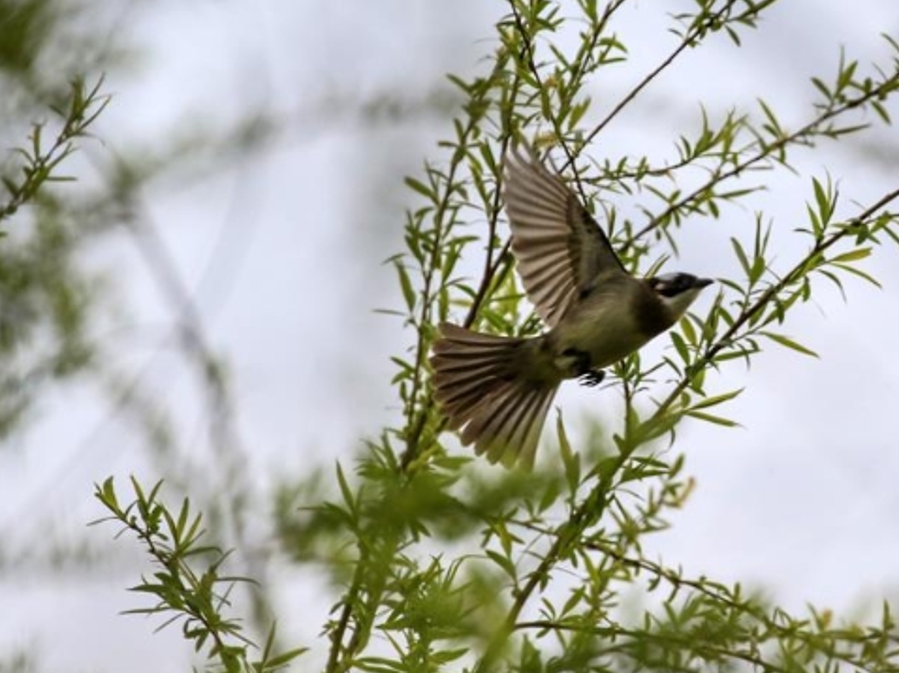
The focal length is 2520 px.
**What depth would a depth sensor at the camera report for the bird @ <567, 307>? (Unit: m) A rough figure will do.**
1.4 meters

